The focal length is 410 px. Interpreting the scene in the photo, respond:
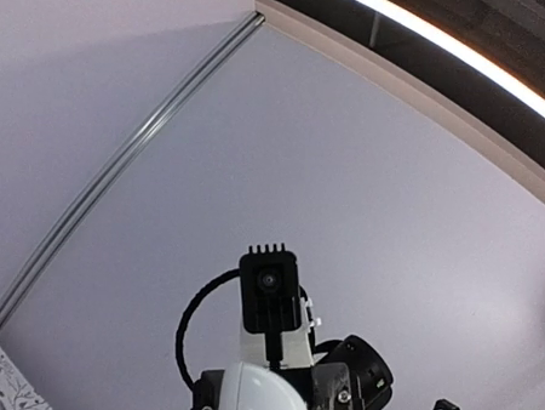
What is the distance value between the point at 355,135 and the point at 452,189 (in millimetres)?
232

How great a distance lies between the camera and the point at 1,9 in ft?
1.37

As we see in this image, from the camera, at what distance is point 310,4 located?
2.51 m

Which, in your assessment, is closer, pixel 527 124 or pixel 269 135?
pixel 269 135

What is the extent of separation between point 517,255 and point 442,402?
423mm

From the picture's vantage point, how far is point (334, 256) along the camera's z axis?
2.509 ft

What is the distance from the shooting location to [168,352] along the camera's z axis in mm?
718

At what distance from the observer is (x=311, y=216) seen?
31.21 inches

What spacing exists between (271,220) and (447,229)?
13.75 inches

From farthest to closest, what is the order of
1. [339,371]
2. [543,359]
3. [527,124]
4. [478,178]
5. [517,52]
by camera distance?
[527,124]
[517,52]
[478,178]
[543,359]
[339,371]

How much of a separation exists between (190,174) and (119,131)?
0.572 feet

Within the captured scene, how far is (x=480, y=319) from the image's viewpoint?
70.6cm

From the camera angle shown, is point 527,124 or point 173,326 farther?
point 527,124

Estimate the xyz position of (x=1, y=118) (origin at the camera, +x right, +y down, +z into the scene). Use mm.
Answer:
(-407, -134, 523)

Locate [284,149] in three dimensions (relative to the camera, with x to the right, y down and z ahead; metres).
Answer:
(0.024, -0.113, 0.843)

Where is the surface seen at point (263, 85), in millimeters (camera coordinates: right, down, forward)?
(-20, -267, 901)

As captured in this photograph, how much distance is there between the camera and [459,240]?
75.9 cm

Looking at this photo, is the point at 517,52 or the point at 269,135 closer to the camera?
the point at 269,135

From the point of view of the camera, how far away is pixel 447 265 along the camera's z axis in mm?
745

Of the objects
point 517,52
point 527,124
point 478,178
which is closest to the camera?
point 478,178

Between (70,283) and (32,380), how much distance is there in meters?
0.23

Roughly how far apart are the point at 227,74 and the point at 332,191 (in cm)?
36.8

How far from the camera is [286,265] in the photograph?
0.25 m
